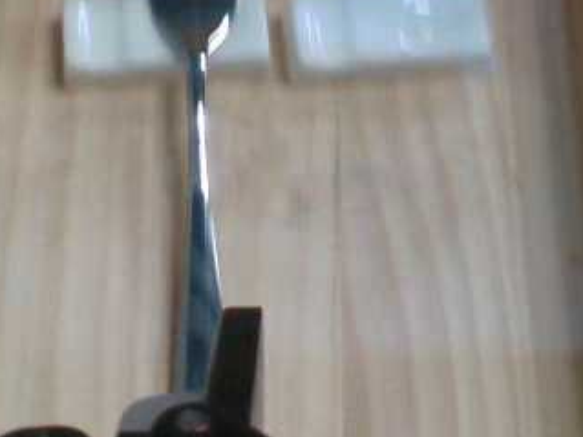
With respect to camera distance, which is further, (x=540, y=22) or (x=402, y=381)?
(x=540, y=22)

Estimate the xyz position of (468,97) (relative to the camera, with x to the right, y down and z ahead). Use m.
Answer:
(0.067, -0.046, 0.417)

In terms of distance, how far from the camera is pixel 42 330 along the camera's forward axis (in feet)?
1.226

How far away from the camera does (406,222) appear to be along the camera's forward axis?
39.7 centimetres

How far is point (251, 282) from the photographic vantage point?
0.385m

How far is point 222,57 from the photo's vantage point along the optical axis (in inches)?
15.60

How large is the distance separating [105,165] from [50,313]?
0.056 metres

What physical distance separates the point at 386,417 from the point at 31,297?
0.126 meters

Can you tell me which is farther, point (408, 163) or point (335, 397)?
point (408, 163)

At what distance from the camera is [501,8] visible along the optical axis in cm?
43.1

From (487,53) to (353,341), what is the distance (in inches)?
4.59

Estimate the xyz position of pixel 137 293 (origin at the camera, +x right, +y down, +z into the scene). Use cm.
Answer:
(-5.2, 2.6, 38.0)

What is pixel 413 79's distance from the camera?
41.5 cm

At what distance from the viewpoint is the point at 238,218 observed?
0.392 meters

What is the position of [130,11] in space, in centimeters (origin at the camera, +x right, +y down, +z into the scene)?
(-5.8, -7.5, 39.6)

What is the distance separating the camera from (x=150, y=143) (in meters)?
0.398

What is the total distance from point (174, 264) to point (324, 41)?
0.321 feet

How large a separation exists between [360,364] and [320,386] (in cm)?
1.6

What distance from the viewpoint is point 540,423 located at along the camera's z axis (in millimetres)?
377

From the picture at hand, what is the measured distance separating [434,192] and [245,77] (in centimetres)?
8.1

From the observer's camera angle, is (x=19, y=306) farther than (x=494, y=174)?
No
